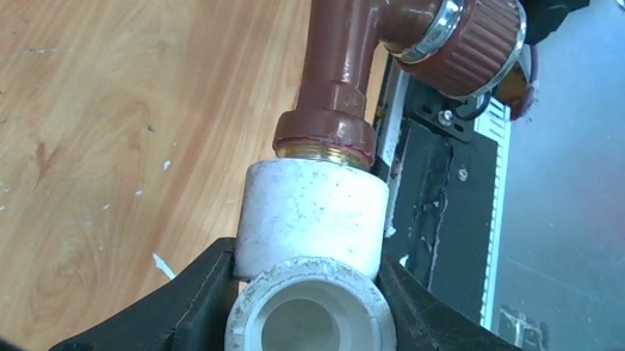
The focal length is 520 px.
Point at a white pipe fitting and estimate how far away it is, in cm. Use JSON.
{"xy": [311, 216], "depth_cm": 11.5}
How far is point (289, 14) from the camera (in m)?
0.411
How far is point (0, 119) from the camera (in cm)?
29.1
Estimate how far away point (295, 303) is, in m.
0.106
